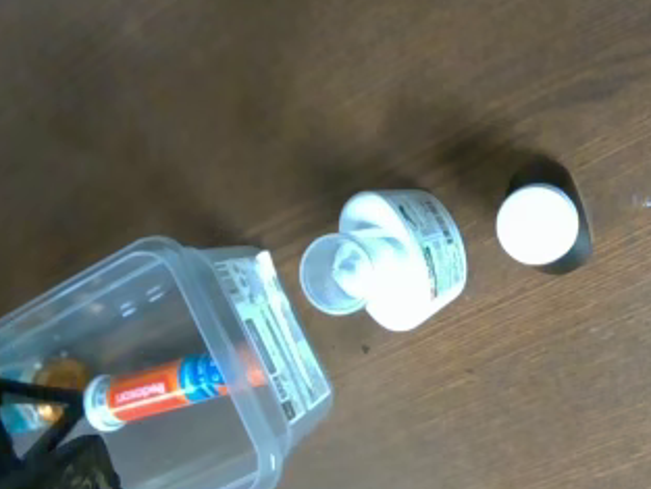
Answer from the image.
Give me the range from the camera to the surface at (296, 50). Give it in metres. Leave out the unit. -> 0.397
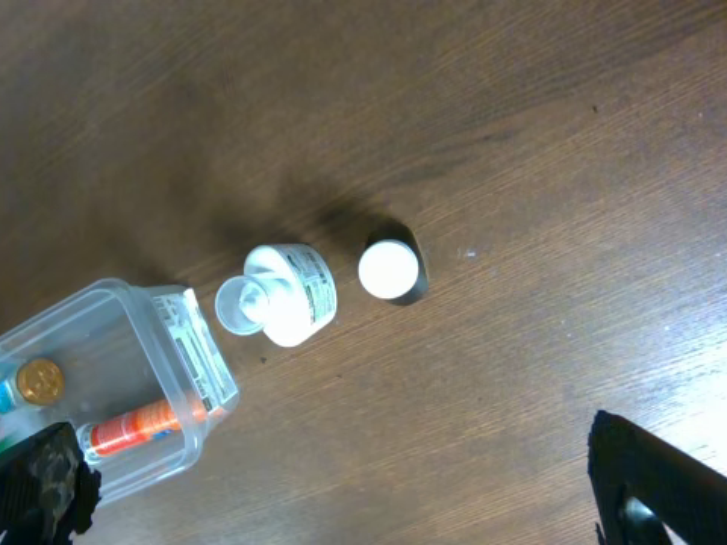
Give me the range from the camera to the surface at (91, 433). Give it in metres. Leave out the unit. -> 0.383
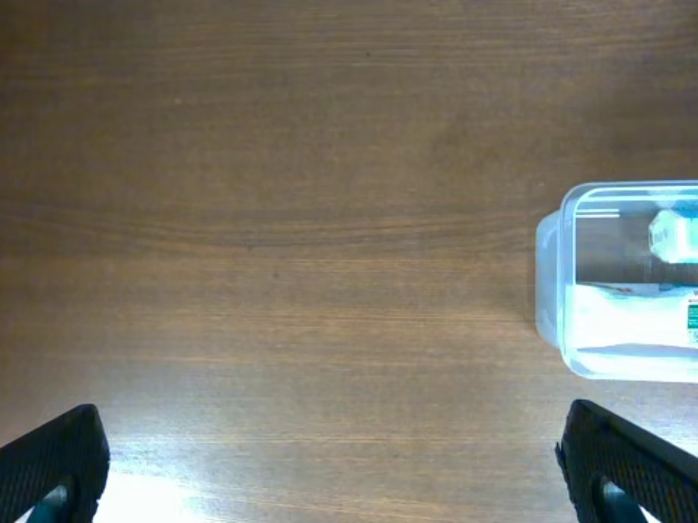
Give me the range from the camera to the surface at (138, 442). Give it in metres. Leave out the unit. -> 0.445
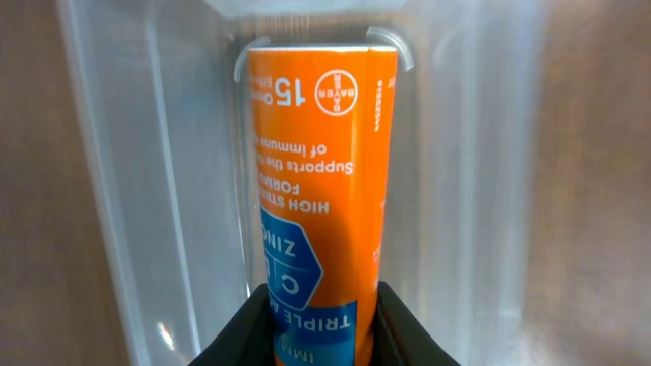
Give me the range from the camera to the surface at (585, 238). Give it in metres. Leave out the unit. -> 0.205
